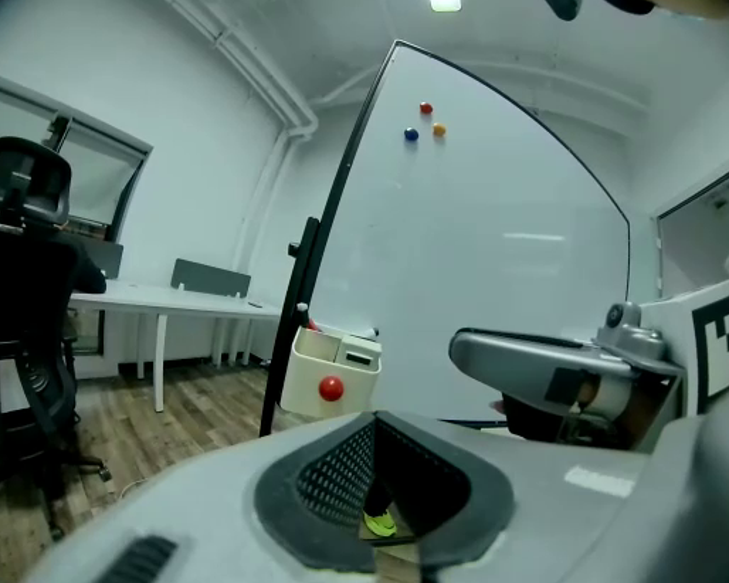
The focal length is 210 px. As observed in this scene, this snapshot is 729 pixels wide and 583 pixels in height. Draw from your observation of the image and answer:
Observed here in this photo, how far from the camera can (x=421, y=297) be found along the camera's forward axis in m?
0.374

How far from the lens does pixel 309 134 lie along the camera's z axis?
7.170 ft

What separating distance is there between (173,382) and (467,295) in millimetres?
2158

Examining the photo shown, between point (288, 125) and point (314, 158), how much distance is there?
0.500 m

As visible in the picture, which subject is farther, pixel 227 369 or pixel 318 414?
pixel 227 369

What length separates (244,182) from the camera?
191.5cm

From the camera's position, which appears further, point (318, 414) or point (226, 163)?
point (226, 163)

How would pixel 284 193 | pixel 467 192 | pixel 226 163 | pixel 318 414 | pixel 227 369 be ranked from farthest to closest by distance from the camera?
pixel 284 193 > pixel 227 369 > pixel 226 163 > pixel 467 192 > pixel 318 414

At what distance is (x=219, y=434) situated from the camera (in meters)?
1.050

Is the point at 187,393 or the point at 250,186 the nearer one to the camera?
the point at 187,393

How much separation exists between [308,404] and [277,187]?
8.534 ft

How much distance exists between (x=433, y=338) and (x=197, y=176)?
2.158m

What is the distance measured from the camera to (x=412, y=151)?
377mm

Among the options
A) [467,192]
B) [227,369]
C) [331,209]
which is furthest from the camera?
[227,369]

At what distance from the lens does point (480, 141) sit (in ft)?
1.327

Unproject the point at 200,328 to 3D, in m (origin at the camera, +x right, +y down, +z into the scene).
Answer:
(-1.618, 0.337, 1.795)

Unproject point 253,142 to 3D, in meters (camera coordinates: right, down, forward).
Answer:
(-1.121, -1.534, 1.827)

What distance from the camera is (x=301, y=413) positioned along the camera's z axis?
244 mm

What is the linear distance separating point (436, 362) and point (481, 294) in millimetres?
164

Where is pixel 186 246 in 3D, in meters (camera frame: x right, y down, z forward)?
(-1.525, -0.418, 1.532)

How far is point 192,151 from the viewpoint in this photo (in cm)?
132.0

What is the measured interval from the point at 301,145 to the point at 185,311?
7.606 feet

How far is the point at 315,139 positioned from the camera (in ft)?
7.563
